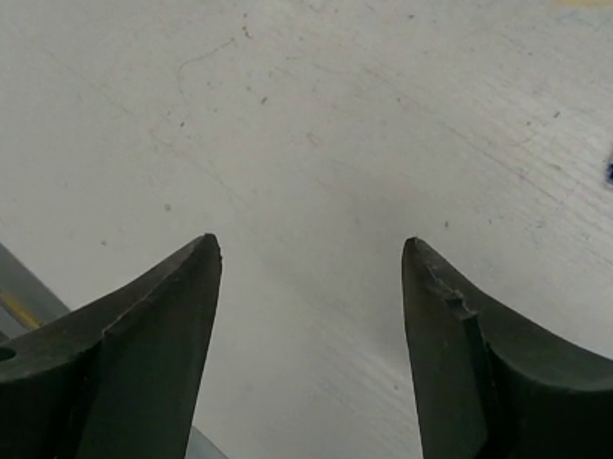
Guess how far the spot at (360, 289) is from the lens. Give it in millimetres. Somewhere near 241 millimetres.
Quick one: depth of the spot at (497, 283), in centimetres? 22.2 centimetres.
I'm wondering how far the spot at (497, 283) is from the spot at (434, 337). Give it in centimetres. Looks like 12.6 centimetres.
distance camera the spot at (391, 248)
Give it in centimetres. Close to 23.7 centimetres.
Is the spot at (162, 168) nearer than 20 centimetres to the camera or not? No.
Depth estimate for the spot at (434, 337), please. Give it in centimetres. The spot at (434, 337) sits about 10.6 centimetres away.
